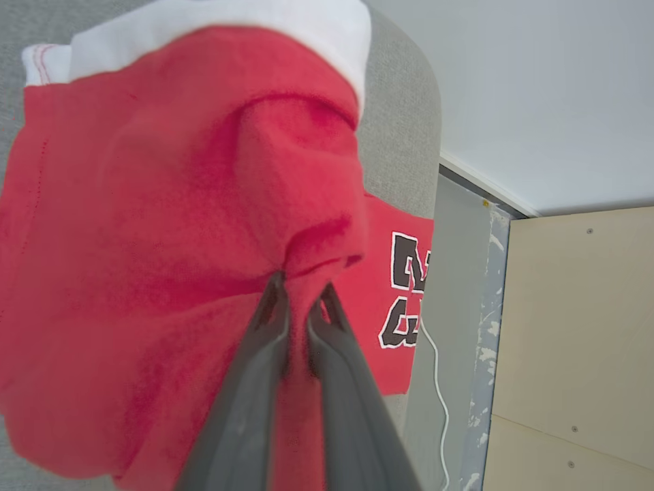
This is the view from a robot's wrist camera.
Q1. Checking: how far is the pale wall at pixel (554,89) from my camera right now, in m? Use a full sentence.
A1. The pale wall at pixel (554,89) appears at a camera distance of 0.532 meters.

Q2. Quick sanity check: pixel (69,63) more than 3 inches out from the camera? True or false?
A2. True

